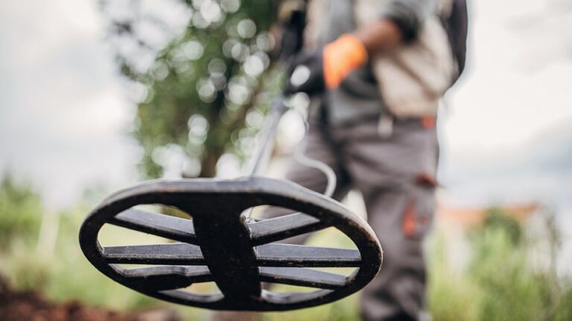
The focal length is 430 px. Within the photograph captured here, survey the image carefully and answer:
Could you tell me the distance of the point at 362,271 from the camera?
77 centimetres

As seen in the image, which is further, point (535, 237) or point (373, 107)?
point (535, 237)

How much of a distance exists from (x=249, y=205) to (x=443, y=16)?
152 centimetres

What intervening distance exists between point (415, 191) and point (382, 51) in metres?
0.54

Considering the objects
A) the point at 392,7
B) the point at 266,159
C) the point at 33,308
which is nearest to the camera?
the point at 266,159

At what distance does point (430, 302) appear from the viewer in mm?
2789

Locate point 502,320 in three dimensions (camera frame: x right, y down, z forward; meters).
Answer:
(1.28, 0.95, 2.54)

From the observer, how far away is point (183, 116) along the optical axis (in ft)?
17.4

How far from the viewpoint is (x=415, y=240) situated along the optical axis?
61.1 inches

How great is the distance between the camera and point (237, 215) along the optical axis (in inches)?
25.5

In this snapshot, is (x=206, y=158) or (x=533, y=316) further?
(x=206, y=158)

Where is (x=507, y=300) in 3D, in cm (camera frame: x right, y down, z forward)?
(136, 86, 263)

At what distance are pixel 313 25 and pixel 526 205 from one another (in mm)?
24837

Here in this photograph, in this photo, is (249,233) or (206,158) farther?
(206,158)

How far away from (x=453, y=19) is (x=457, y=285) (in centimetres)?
190

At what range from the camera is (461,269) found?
3.33 metres

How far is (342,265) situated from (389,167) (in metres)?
0.90

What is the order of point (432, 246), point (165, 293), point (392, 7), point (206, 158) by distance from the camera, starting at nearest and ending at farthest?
point (165, 293) → point (392, 7) → point (432, 246) → point (206, 158)

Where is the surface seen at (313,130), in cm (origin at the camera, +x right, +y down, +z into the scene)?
(12, -13, 188)

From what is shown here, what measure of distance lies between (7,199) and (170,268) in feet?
14.8

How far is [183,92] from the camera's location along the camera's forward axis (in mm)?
4930

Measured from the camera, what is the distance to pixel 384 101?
166 centimetres

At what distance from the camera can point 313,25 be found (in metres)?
2.29
